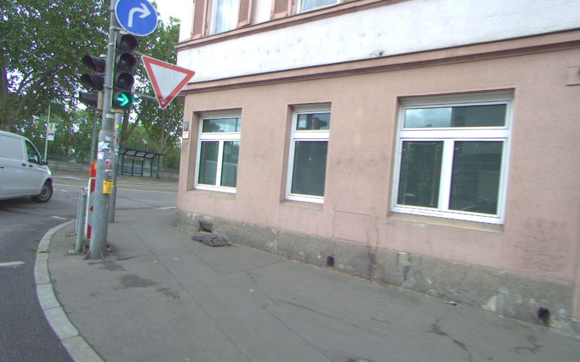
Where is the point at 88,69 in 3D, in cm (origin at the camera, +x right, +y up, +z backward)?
(-311, 166, -548)

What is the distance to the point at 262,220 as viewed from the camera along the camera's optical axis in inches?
273

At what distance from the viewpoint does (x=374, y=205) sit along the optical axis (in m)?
5.57

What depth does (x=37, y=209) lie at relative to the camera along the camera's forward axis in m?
9.92

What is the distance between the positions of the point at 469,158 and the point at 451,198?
63cm

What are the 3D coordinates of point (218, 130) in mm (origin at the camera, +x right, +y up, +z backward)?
(-1701, 1149, -8260)

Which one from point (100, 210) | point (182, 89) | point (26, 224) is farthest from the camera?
point (26, 224)

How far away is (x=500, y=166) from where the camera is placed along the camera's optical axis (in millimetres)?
4774

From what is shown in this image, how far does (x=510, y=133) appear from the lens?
4.72 meters

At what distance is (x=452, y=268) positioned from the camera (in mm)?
4810

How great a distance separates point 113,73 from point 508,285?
6237mm

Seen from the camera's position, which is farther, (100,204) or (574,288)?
(100,204)

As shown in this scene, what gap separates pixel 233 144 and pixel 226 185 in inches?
37.1

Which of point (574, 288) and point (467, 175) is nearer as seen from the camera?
point (574, 288)

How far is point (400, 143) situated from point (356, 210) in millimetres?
1289

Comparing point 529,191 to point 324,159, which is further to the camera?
point 324,159

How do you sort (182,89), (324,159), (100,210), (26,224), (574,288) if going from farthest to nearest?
(26,224)
(324,159)
(182,89)
(100,210)
(574,288)

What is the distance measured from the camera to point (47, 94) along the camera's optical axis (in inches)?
1282

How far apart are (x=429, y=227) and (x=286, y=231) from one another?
2.67m

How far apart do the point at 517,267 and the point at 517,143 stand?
1571 millimetres

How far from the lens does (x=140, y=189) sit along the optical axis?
20.0 metres

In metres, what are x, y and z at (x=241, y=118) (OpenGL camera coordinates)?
(-1.07, 1.32, -7.70)

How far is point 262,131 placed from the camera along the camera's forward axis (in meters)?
7.06
